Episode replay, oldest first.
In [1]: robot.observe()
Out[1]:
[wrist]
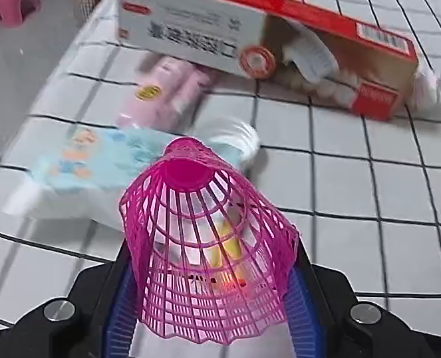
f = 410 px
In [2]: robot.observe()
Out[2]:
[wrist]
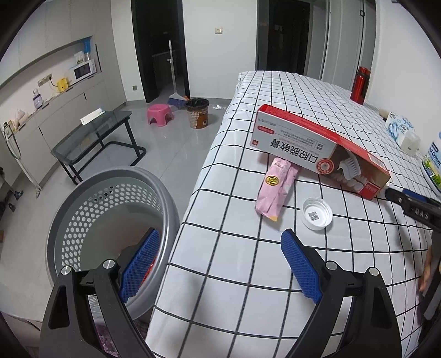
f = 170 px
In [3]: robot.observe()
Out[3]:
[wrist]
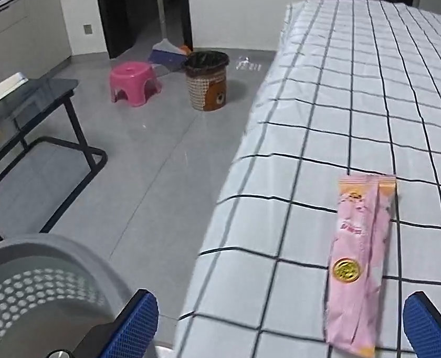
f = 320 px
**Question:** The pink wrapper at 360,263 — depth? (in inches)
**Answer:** Approximately 6.2 in

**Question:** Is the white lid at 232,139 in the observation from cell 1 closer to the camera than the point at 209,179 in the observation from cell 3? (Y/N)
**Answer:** Y

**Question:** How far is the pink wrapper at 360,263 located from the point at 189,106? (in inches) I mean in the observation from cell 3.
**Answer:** Approximately 67.8 in

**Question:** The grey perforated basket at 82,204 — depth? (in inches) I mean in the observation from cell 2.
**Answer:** Approximately 10.1 in

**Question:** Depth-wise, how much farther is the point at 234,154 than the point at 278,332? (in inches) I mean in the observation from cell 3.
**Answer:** Approximately 51.3 in

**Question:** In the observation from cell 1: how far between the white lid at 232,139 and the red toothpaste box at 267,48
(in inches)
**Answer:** Approximately 2.6 in

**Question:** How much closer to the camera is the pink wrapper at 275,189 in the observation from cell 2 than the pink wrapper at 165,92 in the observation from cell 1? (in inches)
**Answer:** 3.2 in

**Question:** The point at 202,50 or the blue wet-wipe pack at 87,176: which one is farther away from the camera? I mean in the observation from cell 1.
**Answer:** The point at 202,50

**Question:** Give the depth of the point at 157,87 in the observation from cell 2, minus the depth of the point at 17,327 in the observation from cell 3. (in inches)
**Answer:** 86.0 in

